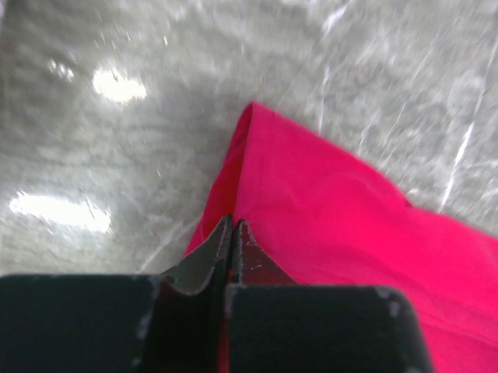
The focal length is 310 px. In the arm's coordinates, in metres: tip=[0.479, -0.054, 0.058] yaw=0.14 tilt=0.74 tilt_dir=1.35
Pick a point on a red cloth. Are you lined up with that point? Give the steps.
Red cloth: at (334, 223)
Where the gripper would land if it went straight down: (220, 206)
Gap right in the image ≈ 0.079 m
Gap up in the image ≈ -0.017 m
Image right, in the arm's axes = (cos(yaw), sin(yaw)) = (cos(0.14), sin(0.14)) = (0.990, 0.140)
Image up, in the arm's axes = (-sin(yaw), cos(yaw)) = (-0.140, 0.990)
Move = gap right · image right + gap up · image up = 0.079 · (0.990, 0.140) + (-0.017) · (-0.140, 0.990) = (0.081, -0.006) m
Goal = tip + move = (0.479, -0.054) + (0.081, -0.006) = (0.560, -0.060) m
Distance to move = √(0.081² + (-0.006)²) = 0.081 m
Lined up (within 0.02 m)? 0.081 ≥ 0.02, so no
